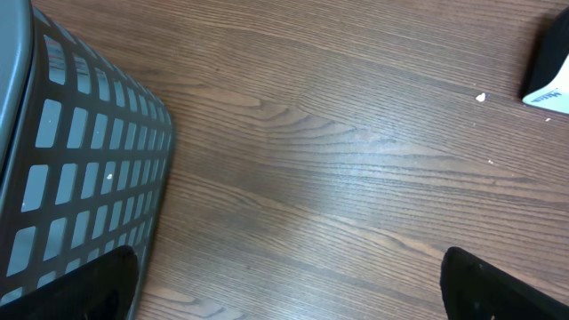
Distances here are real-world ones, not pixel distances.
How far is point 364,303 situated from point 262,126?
0.27 m

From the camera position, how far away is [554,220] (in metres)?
0.37

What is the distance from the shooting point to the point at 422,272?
15.01 inches

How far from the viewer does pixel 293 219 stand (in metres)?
0.39

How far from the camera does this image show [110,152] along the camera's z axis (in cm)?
24.2

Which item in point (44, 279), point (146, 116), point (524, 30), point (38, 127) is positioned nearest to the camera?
point (38, 127)

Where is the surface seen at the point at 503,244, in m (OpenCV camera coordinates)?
(0.287, 0.109, 0.376)

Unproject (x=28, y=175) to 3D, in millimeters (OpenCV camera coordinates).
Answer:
(-147, 8, 164)

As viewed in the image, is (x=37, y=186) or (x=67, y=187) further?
(x=67, y=187)

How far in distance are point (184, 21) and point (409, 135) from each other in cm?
34.2

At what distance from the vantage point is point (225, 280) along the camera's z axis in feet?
1.29

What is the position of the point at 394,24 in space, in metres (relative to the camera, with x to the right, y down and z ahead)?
(0.144, -0.182, 0.381)

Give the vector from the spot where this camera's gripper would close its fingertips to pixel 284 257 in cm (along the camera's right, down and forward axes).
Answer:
(-0.1, 9.6, 29.4)

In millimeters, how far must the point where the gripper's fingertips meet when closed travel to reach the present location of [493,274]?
58

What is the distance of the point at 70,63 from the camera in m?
0.18

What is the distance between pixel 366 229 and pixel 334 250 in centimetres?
5.1

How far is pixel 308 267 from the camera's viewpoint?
15.28 inches

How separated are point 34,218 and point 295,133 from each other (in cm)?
28.0

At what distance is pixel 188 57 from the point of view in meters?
0.39

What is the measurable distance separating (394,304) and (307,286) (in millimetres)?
118

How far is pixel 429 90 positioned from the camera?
37.9cm

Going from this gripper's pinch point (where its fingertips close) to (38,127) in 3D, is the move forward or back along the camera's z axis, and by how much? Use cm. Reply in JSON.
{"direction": "forward", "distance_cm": 6.8}

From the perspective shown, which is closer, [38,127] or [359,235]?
[38,127]

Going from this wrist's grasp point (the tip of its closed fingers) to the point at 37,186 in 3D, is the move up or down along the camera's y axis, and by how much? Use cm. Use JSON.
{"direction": "up", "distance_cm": 1.9}

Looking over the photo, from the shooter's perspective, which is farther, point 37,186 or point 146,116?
point 146,116

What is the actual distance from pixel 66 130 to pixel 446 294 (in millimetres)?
225

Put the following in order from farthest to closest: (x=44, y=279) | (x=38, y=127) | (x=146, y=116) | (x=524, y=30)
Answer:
(x=524, y=30)
(x=146, y=116)
(x=44, y=279)
(x=38, y=127)
